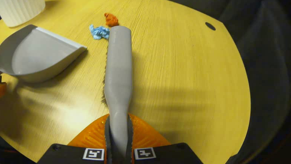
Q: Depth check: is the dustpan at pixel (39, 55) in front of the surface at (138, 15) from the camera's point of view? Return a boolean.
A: True
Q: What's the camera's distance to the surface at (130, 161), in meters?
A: 0.065 meters
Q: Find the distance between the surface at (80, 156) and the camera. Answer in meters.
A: 0.056 meters
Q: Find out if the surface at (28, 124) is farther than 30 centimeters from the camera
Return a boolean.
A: False
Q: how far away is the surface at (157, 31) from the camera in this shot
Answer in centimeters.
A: 28.5 centimeters
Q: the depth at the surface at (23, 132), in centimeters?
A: 10.5 centimeters
